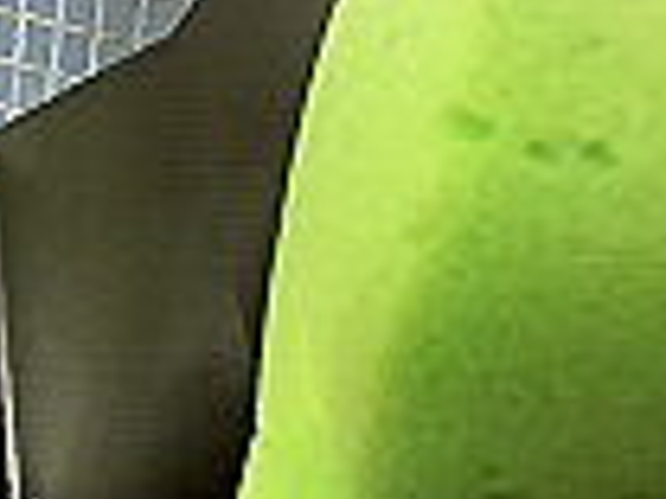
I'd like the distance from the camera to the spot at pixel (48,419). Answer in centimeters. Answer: 30.4 centimeters
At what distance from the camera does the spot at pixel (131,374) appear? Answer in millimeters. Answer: 283 millimeters
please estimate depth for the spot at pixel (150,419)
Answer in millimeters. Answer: 277 millimeters
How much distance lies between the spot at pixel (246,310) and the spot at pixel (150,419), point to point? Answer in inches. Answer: 3.8 inches
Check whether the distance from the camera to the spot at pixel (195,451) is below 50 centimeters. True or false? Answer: True
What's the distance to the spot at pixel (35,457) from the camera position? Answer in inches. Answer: 12.0 inches
